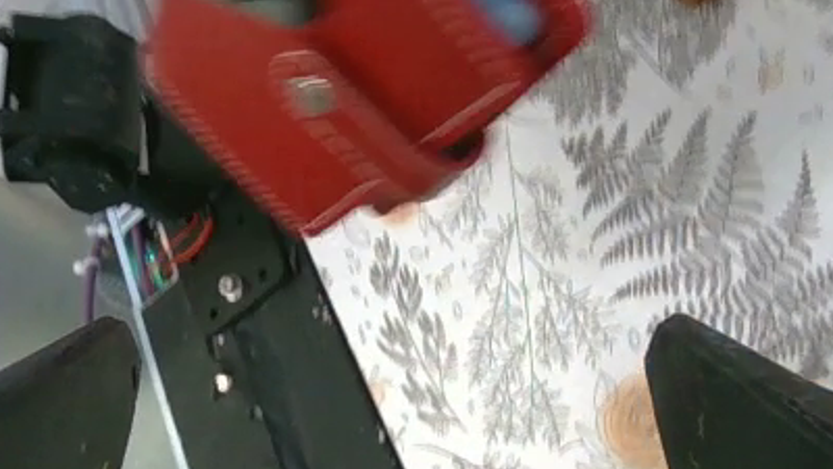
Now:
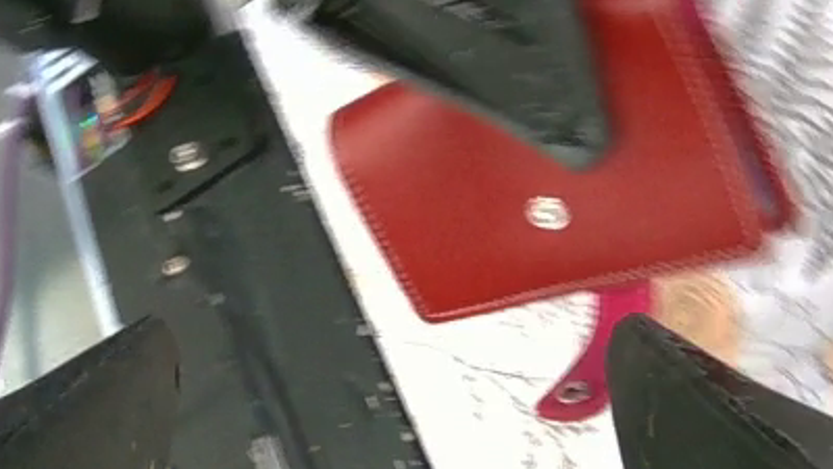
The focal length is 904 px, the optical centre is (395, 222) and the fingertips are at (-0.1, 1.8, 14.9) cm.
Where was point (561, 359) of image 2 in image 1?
[545, 456]
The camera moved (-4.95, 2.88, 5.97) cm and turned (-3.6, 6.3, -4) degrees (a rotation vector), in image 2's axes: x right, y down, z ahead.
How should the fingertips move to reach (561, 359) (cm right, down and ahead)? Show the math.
In image 1: (545, 456)
Lens distortion: small
Corrected for the turn = (545, 456) rotated by (3.6, -6.3, 4) degrees = (429, 400)
Shift in x = 429 − 561 = -132 px
Pixels from centre = 429 − 395 = 34 px
Depth = (focal length × move right − pixels from centre × move ahead) / shift = (904 × (-4.95) − 34 × 5.97) / (-132) = (-4474.8 − 202.98) / (-132) = -4677.78 / (-132) = 35.4 cm
Right of the camera = (x − centre x) × depth / focal length = (561 − 395) × 35.4 / 904 = 6.5 cm
Down from the camera = (y − centre y) × depth / focal length = (359 − 222) × 35.4 / 904 = 5.4 cm
Offset = (right, down, depth) − fingertips = (6.5, 5.4, 35.4) − (-0.1, 1.8, 14.9) = (6.6, 3.6, 20.5) cm
Would closing now pinch that exact spot? no
